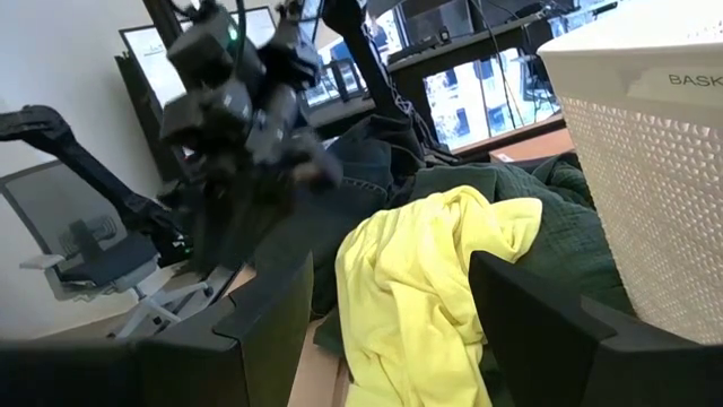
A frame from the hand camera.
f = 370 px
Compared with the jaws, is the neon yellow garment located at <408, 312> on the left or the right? right
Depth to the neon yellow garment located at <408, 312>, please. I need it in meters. approximately 0.28 meters
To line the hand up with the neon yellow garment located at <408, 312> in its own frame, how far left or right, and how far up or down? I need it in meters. 0.02 meters right / 0.12 meters down
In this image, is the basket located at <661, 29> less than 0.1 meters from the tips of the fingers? no
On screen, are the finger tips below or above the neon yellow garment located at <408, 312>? above
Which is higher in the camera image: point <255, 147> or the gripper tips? point <255, 147>
